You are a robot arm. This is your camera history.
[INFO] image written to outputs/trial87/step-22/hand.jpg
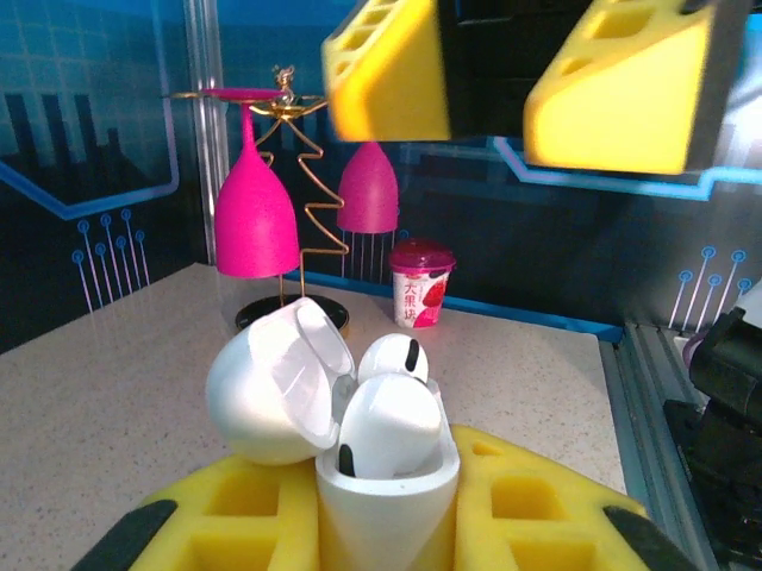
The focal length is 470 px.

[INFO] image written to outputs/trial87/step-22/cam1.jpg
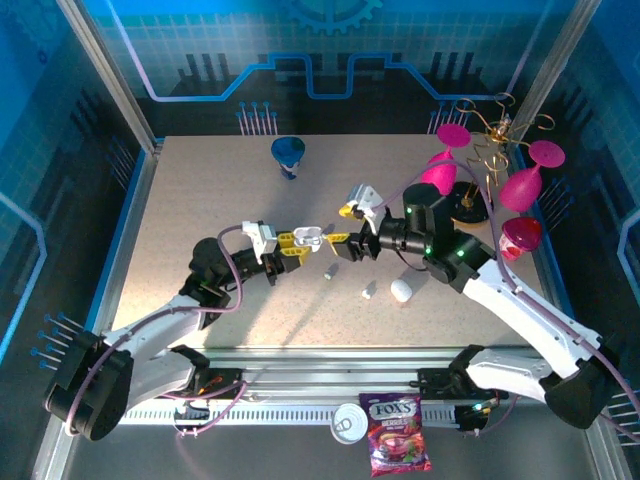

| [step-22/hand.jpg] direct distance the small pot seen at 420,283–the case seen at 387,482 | 56.9 centimetres |
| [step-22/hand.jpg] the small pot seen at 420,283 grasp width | 7.5 centimetres |
